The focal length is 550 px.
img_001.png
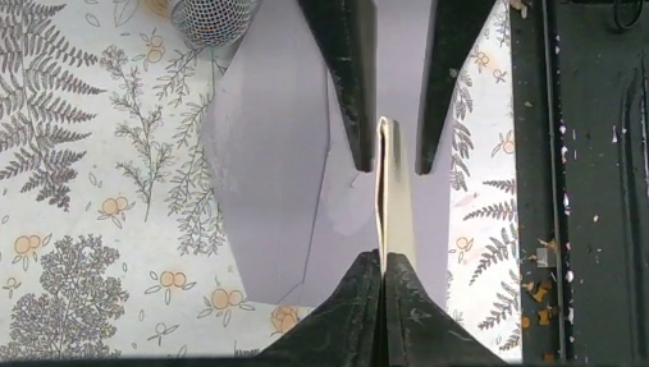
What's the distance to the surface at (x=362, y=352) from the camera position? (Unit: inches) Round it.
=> 3
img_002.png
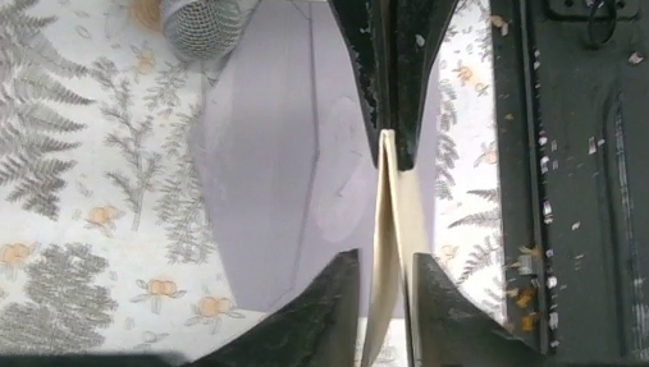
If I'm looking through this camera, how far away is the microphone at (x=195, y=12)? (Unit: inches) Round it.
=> 14
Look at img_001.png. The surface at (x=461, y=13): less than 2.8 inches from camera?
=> No
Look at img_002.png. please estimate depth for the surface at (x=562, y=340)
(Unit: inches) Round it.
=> 14
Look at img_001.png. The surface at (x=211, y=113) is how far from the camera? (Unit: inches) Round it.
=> 15
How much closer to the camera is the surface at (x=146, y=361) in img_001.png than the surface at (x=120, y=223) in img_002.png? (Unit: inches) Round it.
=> 14
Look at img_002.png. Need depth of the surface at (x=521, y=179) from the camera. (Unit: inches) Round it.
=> 15
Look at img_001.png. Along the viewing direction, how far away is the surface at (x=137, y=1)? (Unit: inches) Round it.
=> 16
